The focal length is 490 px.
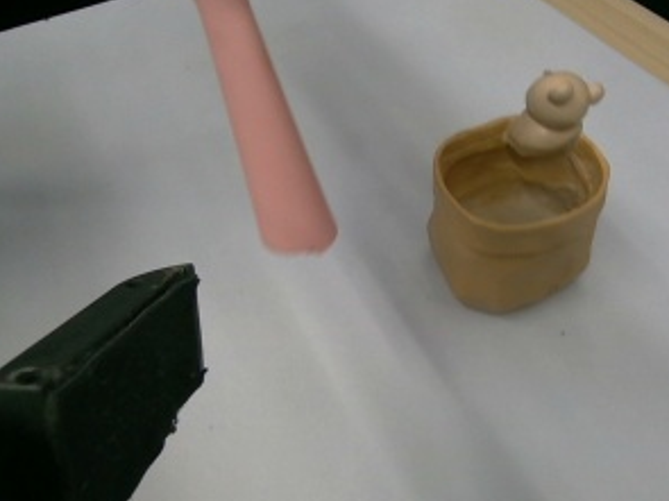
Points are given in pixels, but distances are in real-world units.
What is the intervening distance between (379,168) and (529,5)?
0.218 meters

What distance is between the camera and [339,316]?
0.267m

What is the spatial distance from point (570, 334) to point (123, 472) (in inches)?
8.96

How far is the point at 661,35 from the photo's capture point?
37.1 centimetres

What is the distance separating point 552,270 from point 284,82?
9.95 inches

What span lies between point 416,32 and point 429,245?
21.0cm

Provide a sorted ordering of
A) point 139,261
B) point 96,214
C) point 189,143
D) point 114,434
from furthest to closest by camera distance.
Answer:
1. point 189,143
2. point 96,214
3. point 139,261
4. point 114,434

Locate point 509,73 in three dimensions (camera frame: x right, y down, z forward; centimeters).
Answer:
(13.1, -13.2, 35.5)

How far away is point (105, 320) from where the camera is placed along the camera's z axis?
0.239 ft

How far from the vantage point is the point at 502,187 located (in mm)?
261

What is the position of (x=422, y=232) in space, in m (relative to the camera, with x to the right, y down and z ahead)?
(0.053, -0.011, 0.289)

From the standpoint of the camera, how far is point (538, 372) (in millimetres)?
234

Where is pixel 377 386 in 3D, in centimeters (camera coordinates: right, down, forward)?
(2.2, 6.7, 24.3)

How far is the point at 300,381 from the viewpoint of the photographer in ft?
0.824

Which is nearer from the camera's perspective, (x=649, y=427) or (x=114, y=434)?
(x=114, y=434)

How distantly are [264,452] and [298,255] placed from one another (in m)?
0.109

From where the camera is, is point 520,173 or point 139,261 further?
point 139,261

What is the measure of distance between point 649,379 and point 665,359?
14 mm

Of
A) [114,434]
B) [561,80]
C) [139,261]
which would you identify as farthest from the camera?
[139,261]

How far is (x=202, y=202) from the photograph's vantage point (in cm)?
32.5

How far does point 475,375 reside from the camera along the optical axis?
0.783 ft

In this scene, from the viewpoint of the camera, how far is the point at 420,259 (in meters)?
0.279

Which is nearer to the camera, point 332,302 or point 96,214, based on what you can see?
point 332,302
